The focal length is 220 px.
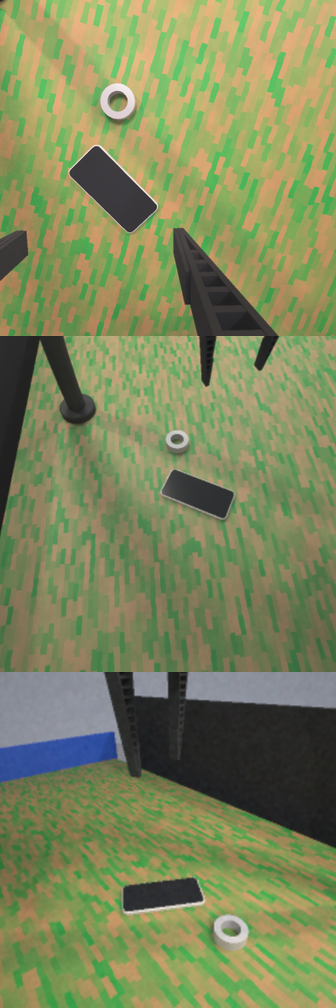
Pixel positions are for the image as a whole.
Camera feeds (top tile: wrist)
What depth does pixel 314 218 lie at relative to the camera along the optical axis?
412 millimetres

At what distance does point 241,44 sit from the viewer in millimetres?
366

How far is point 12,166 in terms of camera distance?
35.7 centimetres

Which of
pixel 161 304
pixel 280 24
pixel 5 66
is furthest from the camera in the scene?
pixel 161 304

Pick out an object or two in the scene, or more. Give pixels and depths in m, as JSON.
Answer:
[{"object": "phone", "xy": [113, 189], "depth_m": 0.368}]

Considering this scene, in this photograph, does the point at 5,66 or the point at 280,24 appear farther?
the point at 280,24

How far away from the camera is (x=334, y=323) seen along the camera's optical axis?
44.1 centimetres

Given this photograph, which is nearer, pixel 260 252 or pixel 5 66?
pixel 5 66

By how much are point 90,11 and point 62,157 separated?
23.8 centimetres

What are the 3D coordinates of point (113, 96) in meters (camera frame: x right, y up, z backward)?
(-0.092, 0.118, -0.358)

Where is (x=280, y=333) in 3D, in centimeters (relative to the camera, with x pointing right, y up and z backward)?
(21.2, -31.3, -43.5)

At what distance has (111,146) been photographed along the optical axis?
14.46 inches

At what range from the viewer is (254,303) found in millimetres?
423

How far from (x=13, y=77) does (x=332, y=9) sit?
0.523 m

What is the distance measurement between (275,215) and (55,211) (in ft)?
1.276

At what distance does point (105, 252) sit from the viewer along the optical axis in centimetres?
38.8

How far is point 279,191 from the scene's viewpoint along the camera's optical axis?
0.401 meters

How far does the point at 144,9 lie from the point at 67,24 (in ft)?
0.408
